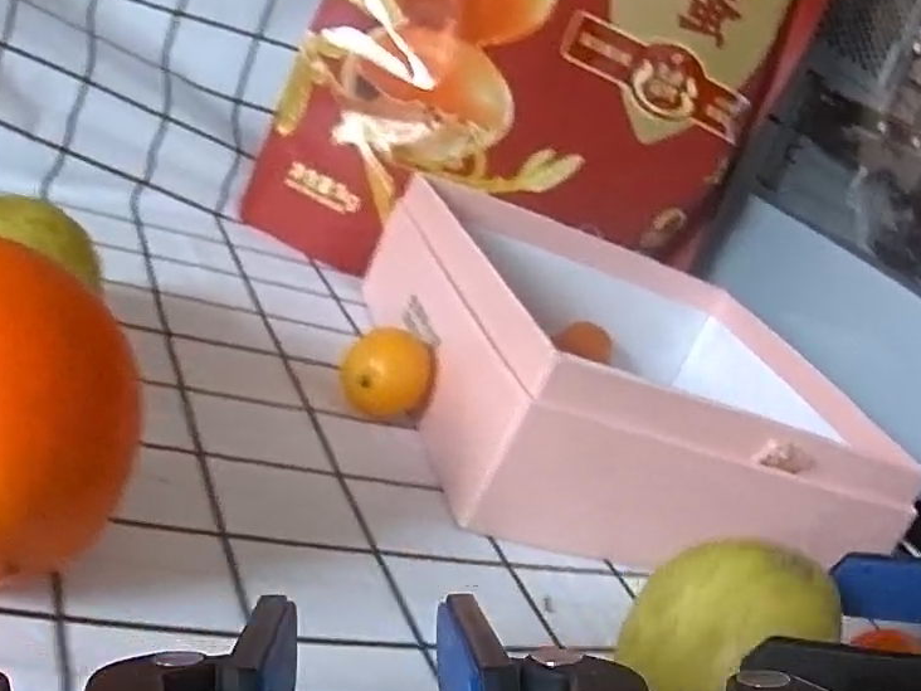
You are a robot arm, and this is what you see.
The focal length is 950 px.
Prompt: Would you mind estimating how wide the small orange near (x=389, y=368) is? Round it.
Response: roughly 0.03 m

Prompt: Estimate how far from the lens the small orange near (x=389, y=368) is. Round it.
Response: roughly 0.34 m

